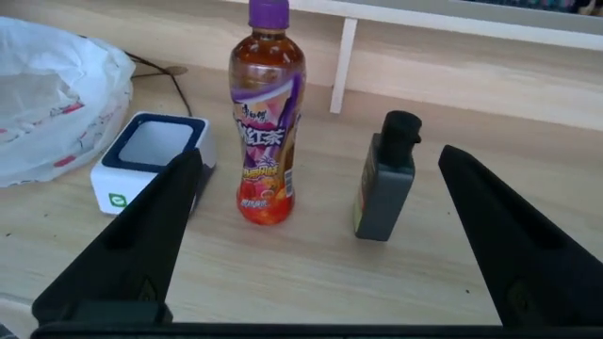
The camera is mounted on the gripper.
> Any idea how far the white scanner box near (151, 161) is from point (426, 49)? Use inches. No need to be exact. Return JSON.
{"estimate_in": 18}
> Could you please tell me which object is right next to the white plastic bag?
A white box-shaped device with a dark-bordered top is next to the white plastic bag.
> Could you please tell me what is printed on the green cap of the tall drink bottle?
The cap is purple, not green.
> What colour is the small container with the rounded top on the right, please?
The small container on the right is mostly black.
